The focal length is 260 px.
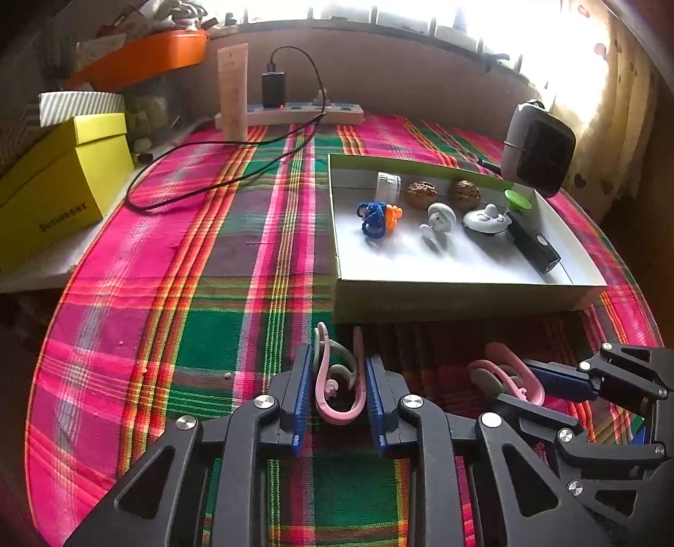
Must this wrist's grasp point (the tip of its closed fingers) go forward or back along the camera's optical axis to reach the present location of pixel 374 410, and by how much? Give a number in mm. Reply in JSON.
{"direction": "back", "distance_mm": 52}

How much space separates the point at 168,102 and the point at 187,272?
0.40 m

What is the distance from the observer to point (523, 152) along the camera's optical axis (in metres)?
0.25

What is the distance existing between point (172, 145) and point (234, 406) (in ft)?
1.41

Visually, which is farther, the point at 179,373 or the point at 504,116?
the point at 504,116

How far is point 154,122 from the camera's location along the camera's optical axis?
0.30 m

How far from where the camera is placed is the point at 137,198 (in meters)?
0.21

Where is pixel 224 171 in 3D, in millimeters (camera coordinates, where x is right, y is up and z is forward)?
(-122, 124, 243)

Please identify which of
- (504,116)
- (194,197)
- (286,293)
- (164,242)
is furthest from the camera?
(504,116)

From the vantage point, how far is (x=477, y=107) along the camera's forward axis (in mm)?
469

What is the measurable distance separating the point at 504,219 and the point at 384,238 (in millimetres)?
113

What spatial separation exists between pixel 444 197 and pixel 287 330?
196 millimetres

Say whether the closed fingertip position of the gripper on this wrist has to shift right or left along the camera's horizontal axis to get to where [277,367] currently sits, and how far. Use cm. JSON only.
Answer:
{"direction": "left", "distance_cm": 3.0}

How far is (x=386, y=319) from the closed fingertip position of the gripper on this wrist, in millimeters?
32

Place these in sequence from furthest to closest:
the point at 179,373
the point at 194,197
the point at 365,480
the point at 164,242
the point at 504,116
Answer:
the point at 504,116 > the point at 194,197 > the point at 164,242 > the point at 179,373 > the point at 365,480

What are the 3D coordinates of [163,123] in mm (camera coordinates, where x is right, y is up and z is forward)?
(-308, 289, 317)

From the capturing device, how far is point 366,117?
1.374 ft

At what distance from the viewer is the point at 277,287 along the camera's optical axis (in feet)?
0.51

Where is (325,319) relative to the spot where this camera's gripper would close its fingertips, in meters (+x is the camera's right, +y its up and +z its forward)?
(-0.006, 0.017, 0.012)

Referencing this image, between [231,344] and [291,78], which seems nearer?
[231,344]

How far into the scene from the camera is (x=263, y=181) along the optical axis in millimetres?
231

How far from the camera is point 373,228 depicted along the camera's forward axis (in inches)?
7.05

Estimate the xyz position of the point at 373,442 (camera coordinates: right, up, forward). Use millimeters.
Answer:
(17, -72, 103)

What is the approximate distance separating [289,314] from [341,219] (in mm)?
90

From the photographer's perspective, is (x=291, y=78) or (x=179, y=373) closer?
(x=179, y=373)

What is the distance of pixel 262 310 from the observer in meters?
0.14

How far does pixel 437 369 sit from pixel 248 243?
0.15 metres
